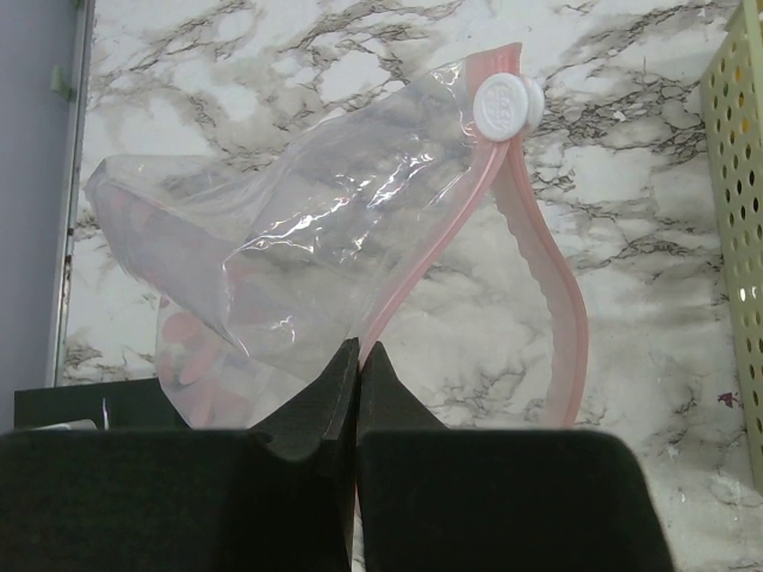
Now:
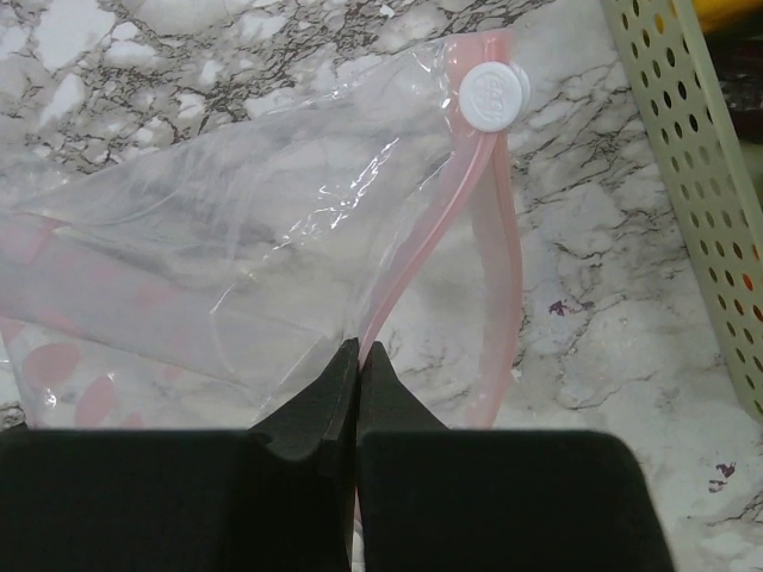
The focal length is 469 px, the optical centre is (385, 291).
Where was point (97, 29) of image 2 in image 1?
[373, 79]
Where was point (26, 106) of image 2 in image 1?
[295, 122]
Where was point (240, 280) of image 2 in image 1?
[431, 300]
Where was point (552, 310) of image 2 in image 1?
[721, 400]
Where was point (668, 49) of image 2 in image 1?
out of view
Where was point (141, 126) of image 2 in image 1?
[384, 157]
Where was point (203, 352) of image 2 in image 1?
hidden
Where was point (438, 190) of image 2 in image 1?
[631, 267]
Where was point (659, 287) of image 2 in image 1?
out of view
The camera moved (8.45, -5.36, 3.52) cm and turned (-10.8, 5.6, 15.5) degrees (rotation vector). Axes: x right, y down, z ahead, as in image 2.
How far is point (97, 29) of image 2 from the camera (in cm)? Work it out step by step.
In image 1: (373, 79)
Lens distortion: small
Without the rotation = (373, 79) rotated by (10.8, -5.6, -15.5) degrees = (247, -22)
Disparity in x = 247 - 97 = 150 px
Pixels from centre = 247 - 385 = -138 px
Depth = (focal length * move right - pixels from centre * move ahead) / disparity = (469 * 8.45 - (-138) * 3.52) / 150 = (3963.05 - (-485.76)) / 150 = 4448.81 / 150 = 29.7 cm
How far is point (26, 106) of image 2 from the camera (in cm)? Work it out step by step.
In image 1: (295, 122)
Lens distortion: small
Without the rotation = (295, 122) rotated by (10.8, -5.6, -15.5) degrees = (176, 49)
Disparity in x = 176 - 26 = 150 px
Pixels from centre = 176 - 385 = -209 px
Depth = (focal length * move right - pixels from centre * move ahead) / disparity = (469 * 8.45 - (-209) * 3.52) / 150 = (3963.05 - (-735.68)) / 150 = 4698.73 / 150 = 31.3 cm
